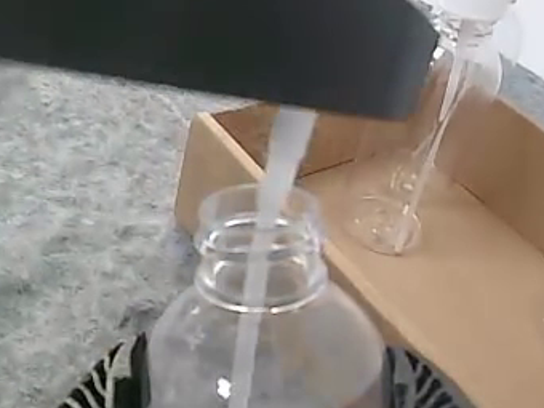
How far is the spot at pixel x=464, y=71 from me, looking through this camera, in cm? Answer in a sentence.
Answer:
The estimated depth of the spot at pixel x=464, y=71 from the camera is 33 cm.
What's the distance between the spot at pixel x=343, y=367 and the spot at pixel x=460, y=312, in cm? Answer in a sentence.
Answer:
The direct distance between the spot at pixel x=343, y=367 and the spot at pixel x=460, y=312 works out to 26 cm.
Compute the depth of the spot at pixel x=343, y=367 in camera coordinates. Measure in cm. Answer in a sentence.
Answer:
From the viewpoint of this photo, the spot at pixel x=343, y=367 is 12 cm away.
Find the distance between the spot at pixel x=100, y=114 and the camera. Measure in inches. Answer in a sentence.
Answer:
The camera sees the spot at pixel x=100, y=114 at a depth of 15 in.
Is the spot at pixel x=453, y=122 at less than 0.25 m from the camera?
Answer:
nope
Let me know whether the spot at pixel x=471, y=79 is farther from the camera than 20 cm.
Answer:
yep
